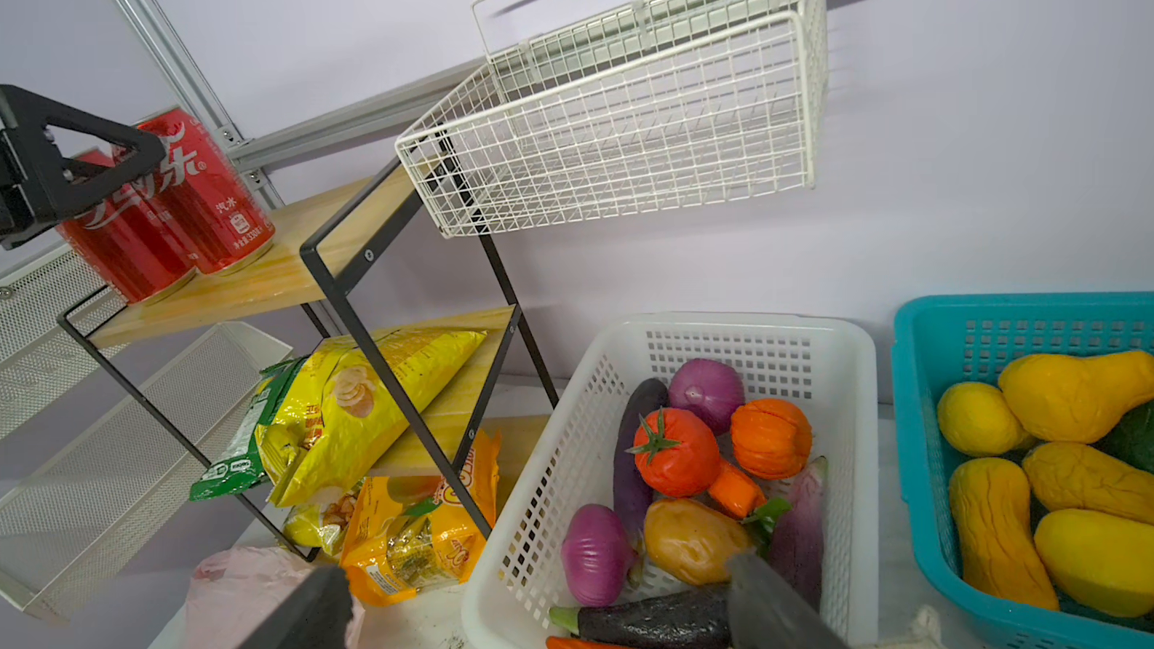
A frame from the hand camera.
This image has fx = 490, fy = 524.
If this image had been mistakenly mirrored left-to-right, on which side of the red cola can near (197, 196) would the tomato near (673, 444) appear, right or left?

left

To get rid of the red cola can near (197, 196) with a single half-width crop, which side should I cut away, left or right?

left

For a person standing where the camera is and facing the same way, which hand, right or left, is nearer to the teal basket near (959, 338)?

right

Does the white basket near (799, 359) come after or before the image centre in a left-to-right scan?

after

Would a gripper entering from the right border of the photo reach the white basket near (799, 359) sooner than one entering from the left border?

yes

